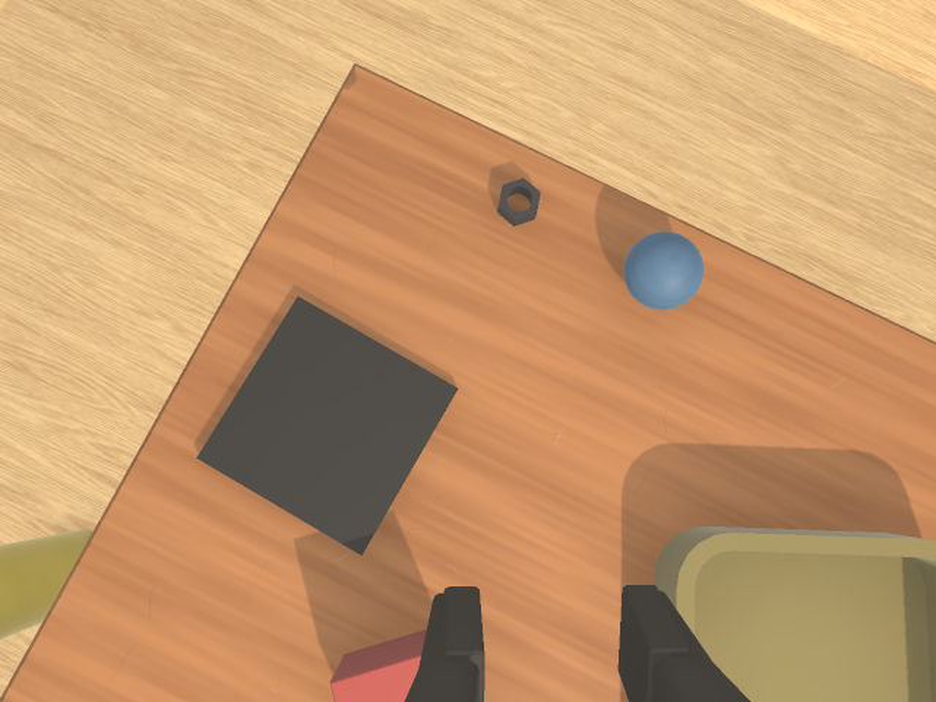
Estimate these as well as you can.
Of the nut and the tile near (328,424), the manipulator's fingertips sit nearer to the tile.
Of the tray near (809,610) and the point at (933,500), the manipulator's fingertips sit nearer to the tray.
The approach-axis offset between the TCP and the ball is one hundred fifty-five millimetres.
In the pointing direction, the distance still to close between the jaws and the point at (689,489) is one hundred fifty-three millimetres.
